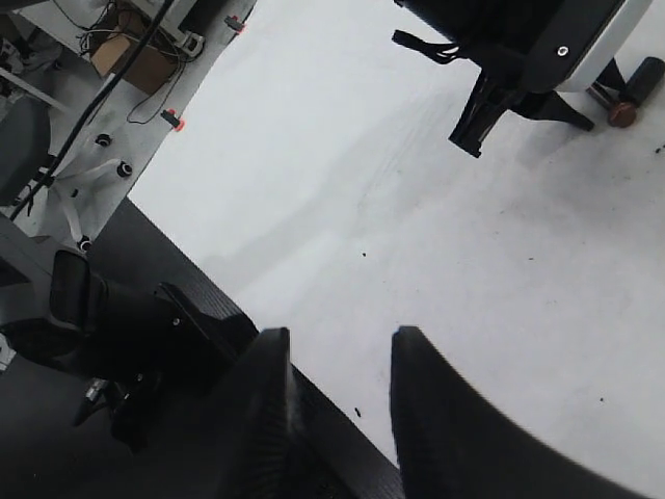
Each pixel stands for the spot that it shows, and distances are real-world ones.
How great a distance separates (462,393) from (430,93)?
444 mm

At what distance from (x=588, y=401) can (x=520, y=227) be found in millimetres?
132

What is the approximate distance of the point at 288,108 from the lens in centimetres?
62.0

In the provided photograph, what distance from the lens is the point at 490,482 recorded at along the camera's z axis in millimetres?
68

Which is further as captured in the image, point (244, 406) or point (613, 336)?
point (613, 336)

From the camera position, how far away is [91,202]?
2.356 m

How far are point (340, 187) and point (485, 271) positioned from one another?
0.183m

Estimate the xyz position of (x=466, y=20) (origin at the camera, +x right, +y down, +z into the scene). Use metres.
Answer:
(0.069, -0.112, 0.281)

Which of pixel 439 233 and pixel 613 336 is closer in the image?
pixel 613 336

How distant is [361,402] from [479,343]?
109 millimetres

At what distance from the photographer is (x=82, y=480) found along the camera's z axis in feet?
1.877

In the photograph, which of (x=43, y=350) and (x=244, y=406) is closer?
(x=244, y=406)

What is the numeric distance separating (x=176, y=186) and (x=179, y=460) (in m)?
0.660

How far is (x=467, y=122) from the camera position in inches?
13.59

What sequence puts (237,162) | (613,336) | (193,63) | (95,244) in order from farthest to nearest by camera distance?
(193,63) > (95,244) > (237,162) > (613,336)

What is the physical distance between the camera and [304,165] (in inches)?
22.22

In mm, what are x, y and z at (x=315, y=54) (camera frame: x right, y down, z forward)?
(-30, -211, 632)

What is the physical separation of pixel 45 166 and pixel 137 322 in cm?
195.6

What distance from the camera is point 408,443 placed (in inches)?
3.98

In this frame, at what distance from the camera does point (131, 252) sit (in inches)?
27.45

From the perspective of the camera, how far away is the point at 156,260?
2.157ft

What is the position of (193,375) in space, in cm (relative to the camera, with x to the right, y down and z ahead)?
(-15.0, 15.4, 53.0)

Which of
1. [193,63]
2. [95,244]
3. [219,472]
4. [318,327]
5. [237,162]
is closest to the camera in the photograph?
[219,472]
